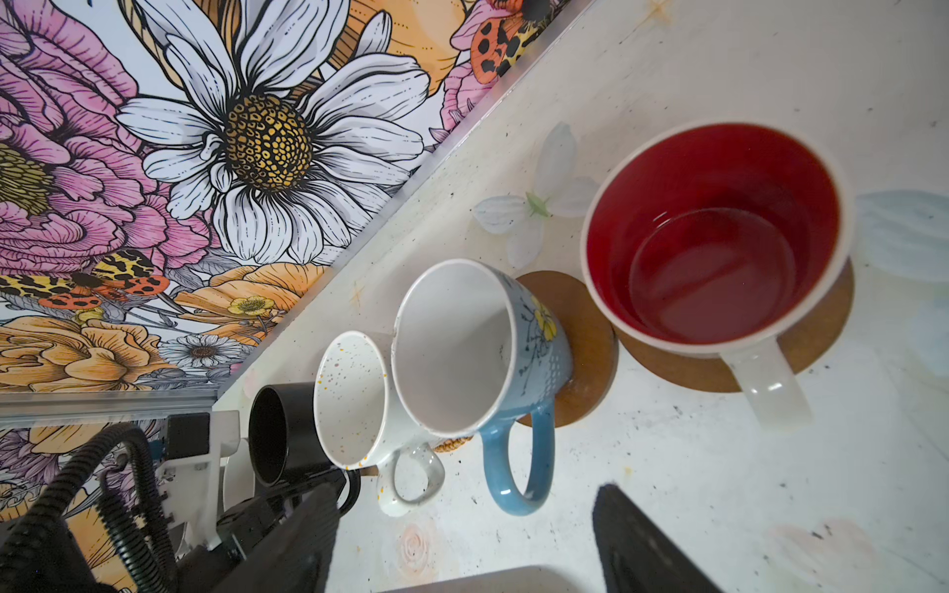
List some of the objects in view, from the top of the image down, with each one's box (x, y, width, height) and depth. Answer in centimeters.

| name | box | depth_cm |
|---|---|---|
| red and white mug | [581, 122, 273, 307] | 18.0 |
| blue mug | [391, 259, 181, 256] | 18.9 |
| white speckled mug | [314, 331, 131, 185] | 27.8 |
| black mug | [248, 382, 112, 130] | 28.0 |

